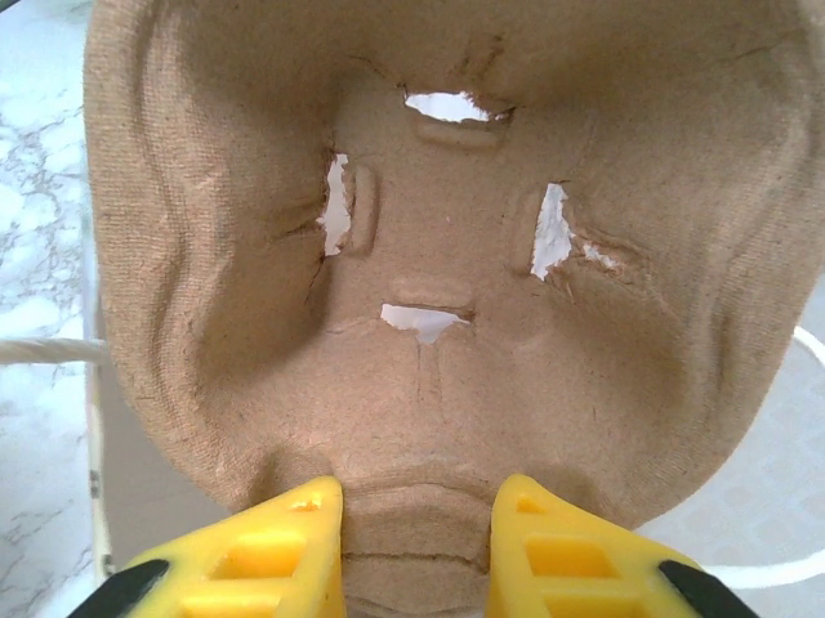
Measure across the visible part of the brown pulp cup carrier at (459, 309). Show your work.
Actual size ≈ 10.5 cm
Endpoints: (106, 309), (802, 309)
Size in pixels = 802 − 106 = 696 px
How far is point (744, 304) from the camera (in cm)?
7.9
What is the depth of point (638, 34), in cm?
7.7
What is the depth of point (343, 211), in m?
0.107
